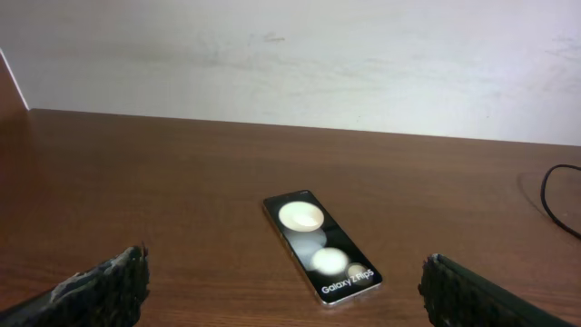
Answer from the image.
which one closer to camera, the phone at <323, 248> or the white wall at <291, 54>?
The phone is in front.
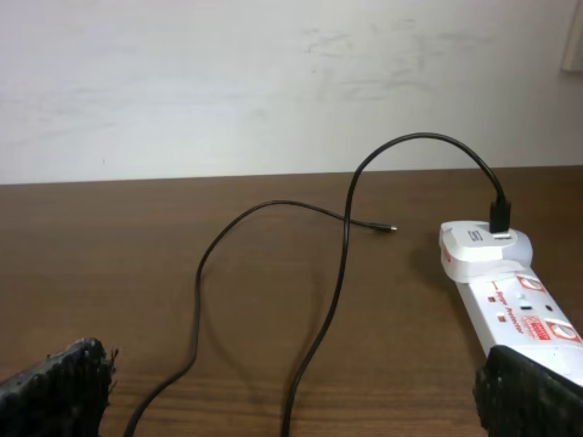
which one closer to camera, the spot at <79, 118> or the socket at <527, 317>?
The socket at <527, 317> is in front.
